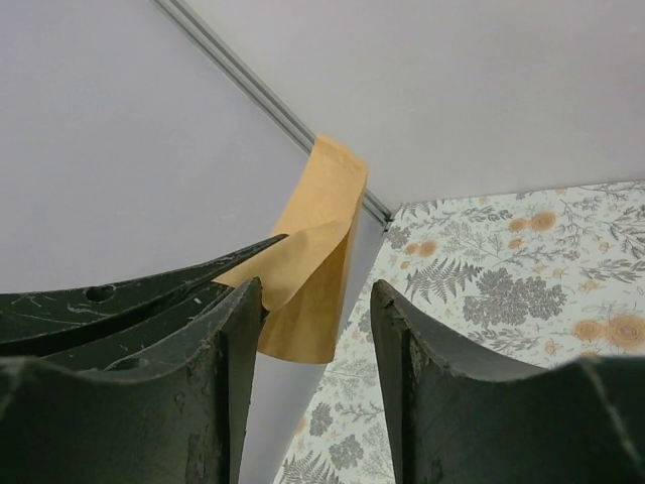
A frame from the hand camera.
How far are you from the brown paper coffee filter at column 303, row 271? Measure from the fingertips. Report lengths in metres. 0.020
